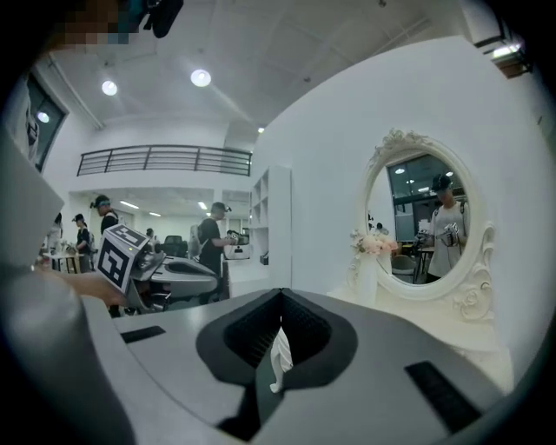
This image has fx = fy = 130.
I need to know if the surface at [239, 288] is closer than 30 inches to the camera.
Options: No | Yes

No

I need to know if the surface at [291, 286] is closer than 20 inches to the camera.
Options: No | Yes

No

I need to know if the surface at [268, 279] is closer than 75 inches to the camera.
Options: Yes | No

Yes

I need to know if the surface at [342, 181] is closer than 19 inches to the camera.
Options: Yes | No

No

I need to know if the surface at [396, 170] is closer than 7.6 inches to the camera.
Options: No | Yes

No

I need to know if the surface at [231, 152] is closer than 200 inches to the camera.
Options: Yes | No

Yes

